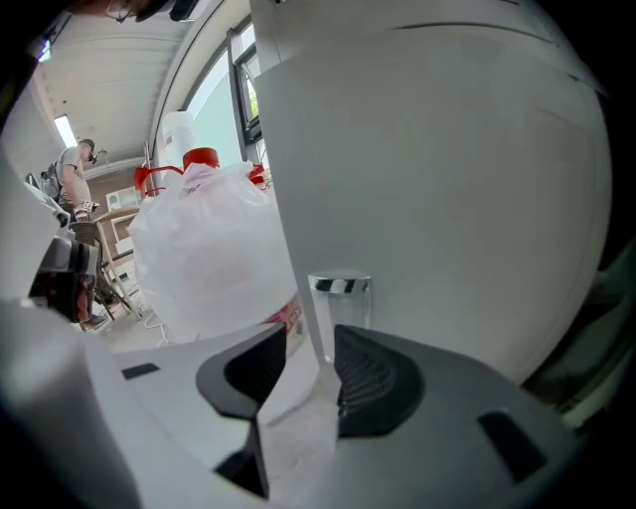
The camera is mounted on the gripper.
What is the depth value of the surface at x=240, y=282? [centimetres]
16.3
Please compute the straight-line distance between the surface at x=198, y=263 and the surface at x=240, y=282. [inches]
2.0
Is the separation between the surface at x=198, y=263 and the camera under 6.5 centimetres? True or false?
false
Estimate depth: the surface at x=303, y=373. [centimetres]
24.8
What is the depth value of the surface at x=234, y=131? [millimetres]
1101
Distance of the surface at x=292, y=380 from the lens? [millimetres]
234
